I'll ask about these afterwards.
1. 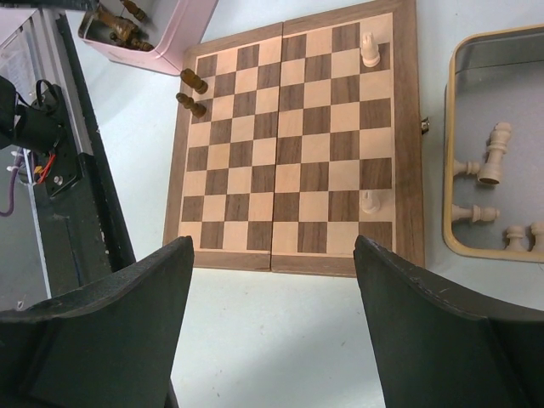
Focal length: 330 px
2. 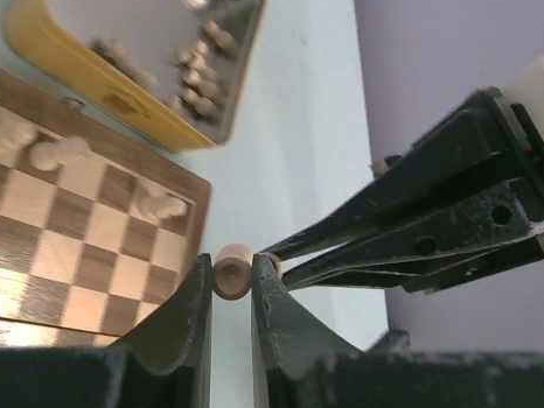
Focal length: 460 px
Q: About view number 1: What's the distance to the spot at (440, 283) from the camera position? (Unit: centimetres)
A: Roughly 9.1cm.
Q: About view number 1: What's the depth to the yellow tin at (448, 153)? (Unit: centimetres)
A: Roughly 26.7cm.
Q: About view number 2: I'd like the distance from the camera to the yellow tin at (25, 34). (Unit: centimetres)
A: Roughly 27.5cm.
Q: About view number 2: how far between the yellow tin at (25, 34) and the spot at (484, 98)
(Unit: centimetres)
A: Roughly 26.5cm.
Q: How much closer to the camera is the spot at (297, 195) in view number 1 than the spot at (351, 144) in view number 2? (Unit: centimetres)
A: 35.3cm.
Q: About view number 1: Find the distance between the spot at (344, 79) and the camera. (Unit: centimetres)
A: Roughly 34.2cm.
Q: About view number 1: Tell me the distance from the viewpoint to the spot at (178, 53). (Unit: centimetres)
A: Roughly 44.0cm.
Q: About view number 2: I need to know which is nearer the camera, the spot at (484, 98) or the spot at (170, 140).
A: The spot at (484, 98).
